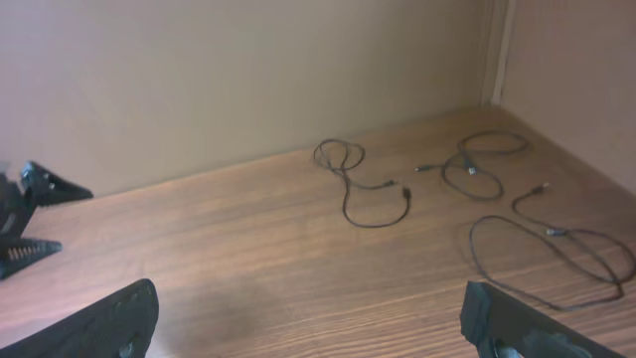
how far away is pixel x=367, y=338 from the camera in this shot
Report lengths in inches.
18.0 in.
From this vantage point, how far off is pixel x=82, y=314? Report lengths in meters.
0.069 m.
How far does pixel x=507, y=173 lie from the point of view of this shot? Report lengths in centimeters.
66.5 cm.
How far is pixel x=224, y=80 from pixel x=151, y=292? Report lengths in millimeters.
745 mm.
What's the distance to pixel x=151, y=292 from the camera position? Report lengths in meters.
0.092 m.
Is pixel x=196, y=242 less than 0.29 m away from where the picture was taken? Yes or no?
No.
